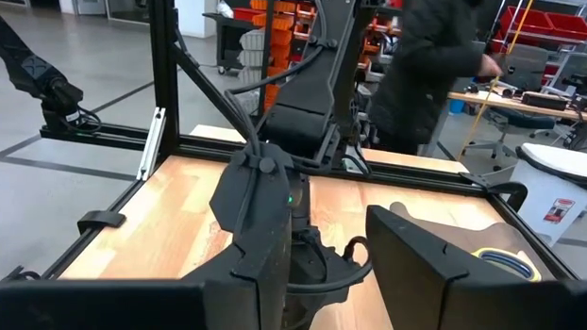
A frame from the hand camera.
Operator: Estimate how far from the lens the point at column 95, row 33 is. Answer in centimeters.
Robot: About 525.3 cm from the camera.
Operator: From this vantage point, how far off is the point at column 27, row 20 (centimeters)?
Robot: 528.7 cm or so.
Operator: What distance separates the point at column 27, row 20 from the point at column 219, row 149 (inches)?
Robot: Just about 268.7 in.
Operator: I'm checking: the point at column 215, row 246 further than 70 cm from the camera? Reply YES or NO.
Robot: NO
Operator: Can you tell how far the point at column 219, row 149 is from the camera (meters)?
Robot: Looks like 0.699 m.
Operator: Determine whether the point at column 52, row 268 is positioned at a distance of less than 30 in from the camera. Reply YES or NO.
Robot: YES
